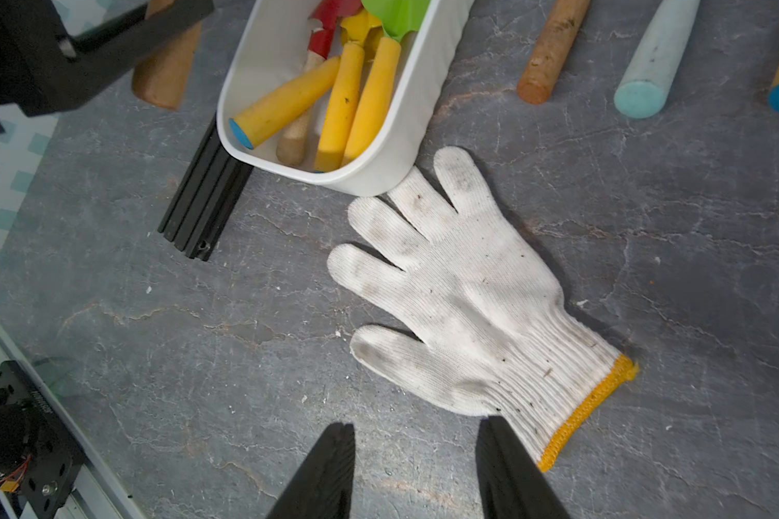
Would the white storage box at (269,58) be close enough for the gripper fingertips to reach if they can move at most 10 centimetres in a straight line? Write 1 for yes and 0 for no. 0
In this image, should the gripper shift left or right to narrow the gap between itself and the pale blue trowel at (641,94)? Right
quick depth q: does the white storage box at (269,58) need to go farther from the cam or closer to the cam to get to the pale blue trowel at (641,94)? Closer
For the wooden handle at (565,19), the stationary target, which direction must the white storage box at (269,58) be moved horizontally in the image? Right
